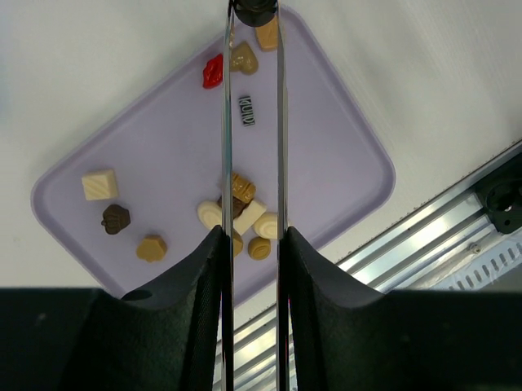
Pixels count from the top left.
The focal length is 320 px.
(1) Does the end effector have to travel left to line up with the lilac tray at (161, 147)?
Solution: Yes.
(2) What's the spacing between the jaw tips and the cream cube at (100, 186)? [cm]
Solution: 20.6
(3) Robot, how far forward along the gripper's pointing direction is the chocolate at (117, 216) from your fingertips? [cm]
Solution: 9.8
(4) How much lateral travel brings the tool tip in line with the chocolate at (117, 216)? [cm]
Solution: left by 13.2
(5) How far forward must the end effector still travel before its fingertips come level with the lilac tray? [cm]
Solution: 15.0
